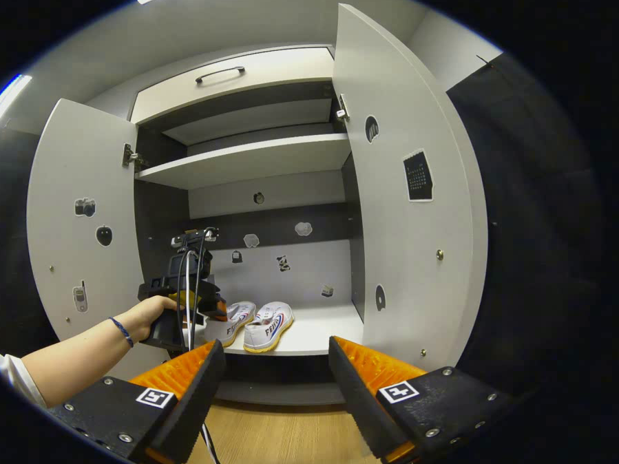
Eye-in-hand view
How much distance separates the camera from the cabinet at (250,157) in meters? 0.446
How much distance separates the camera from the spot at pixel (223,89) in meters? 0.358
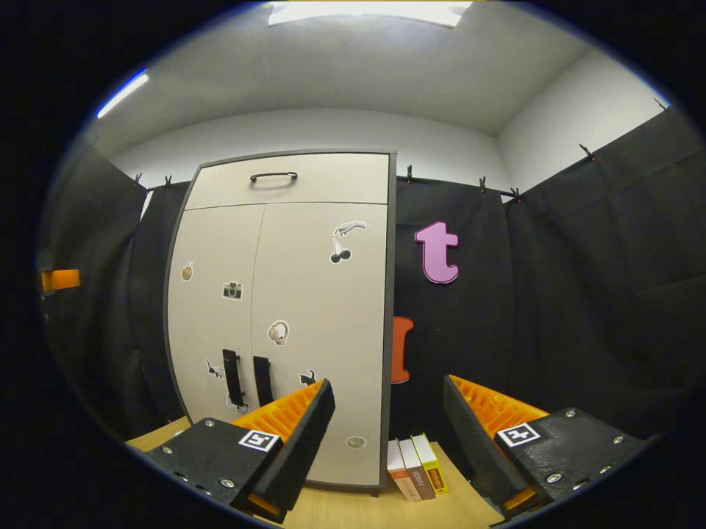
How much distance separates the camera from the shoe cabinet at (294,293) in meters? 0.418
How much distance separates the camera from the spot at pixel (483,305) in meters? 0.810
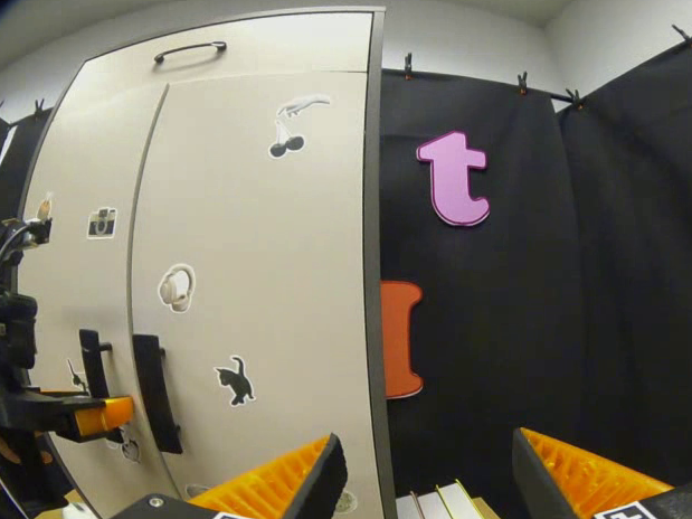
How much distance separates the camera from the handle at (187,49) in meters? 0.391
How much distance separates the camera from the spot at pixel (214,38) in meters? 0.398
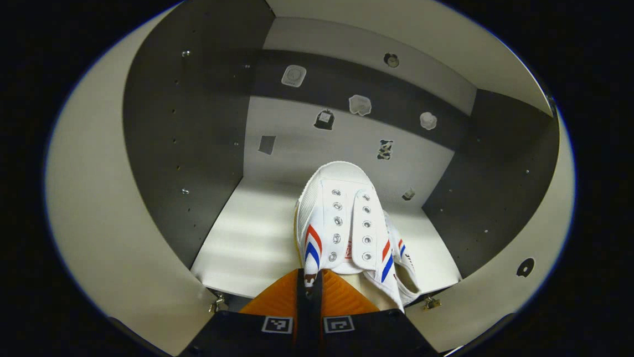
How much distance separates the camera from the shelf at (242,240) in meters? 0.242
How much distance separates the camera from the spot at pixel (454,223) in meters? 0.310
